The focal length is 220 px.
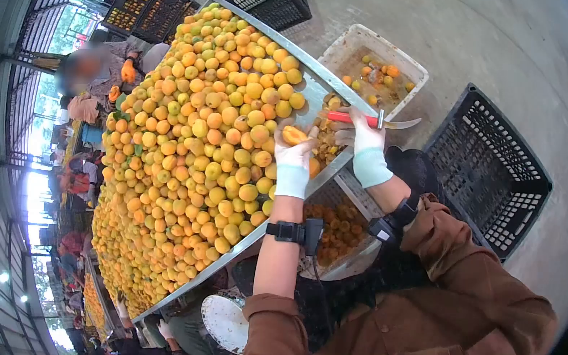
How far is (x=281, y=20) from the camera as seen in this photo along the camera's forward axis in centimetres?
97.1

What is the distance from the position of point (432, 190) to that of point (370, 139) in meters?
0.16

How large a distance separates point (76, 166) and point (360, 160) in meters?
2.05

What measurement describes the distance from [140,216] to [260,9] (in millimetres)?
1095

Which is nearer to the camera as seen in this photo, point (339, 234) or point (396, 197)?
point (396, 197)

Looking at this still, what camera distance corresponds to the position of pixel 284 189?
0.40m

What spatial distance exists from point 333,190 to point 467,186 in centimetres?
55.6

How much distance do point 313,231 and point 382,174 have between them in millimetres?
155

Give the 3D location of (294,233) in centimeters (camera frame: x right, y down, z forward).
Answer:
(2.0, 10.0, 38.6)

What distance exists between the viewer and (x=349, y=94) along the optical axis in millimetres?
457

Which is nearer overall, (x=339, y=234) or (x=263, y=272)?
(x=263, y=272)

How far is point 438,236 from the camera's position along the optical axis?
0.30 m

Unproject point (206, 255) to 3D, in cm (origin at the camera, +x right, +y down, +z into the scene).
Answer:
(-22.9, 24.0, 61.1)

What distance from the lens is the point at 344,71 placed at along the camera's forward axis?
885mm

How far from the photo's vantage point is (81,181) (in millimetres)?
1267

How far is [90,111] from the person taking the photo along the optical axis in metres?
1.90

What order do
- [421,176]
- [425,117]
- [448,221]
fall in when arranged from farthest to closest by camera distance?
1. [425,117]
2. [421,176]
3. [448,221]

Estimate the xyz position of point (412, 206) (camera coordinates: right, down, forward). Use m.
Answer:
(0.213, 0.053, 0.324)

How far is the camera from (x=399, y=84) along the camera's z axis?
0.77 metres

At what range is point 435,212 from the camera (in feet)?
0.99

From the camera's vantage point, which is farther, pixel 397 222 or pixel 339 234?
pixel 339 234

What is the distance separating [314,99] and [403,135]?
1.452ft

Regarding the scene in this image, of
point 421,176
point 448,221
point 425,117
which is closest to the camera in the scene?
point 448,221
